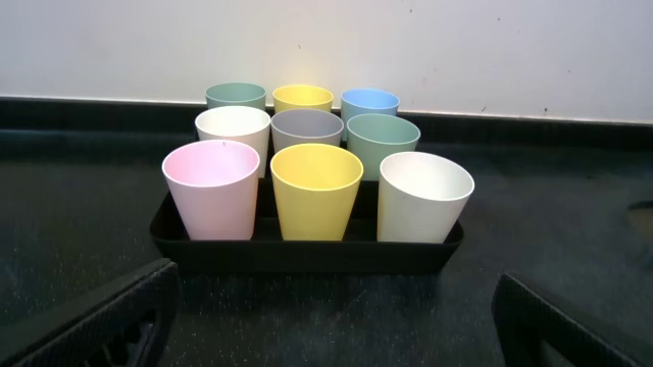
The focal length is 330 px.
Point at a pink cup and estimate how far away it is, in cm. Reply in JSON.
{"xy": [212, 189], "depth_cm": 23.6}
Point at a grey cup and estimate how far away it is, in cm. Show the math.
Position in the image: (307, 128)
Edge pixels: (271, 132), (344, 125)
Size in pixels = √((344 - 271)² + (132 - 125)²) = 73 px
Physical size ≈ 7.7 cm
Depth = focal length × physical size / size in pixels = 330 × 7.7 / 73 = 34.8 cm
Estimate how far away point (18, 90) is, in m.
0.447
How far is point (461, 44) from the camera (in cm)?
43.8
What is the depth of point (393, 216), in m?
0.268
